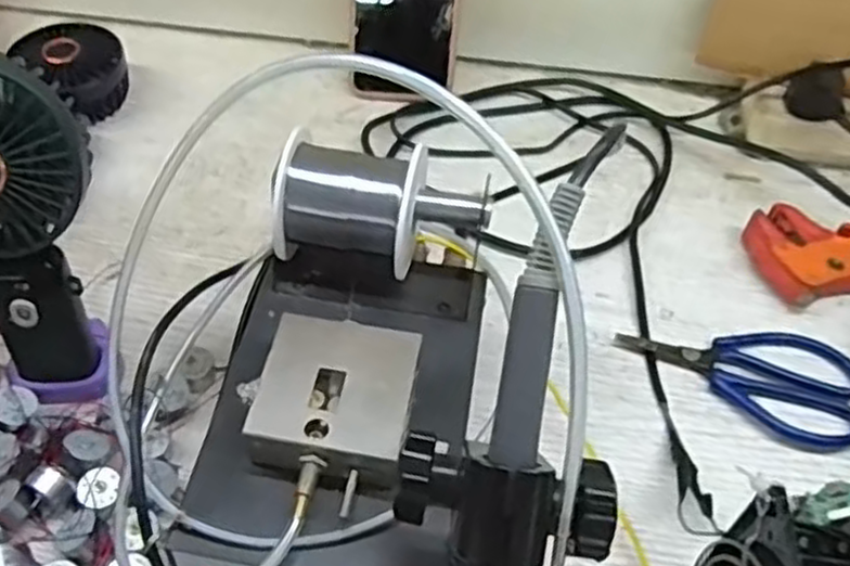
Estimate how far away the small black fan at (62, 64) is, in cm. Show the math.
Edge pixels: (25, 34), (118, 111)
True span: about 9.4 cm
Apparent span = sqrt((118 - 25)^2 + (111 - 34)^2) = 121 px
Focal length: about 790 px
Distance from the camera = focal length * true span / apparent span = 790 * 9.4 / 121 = 61.4 cm
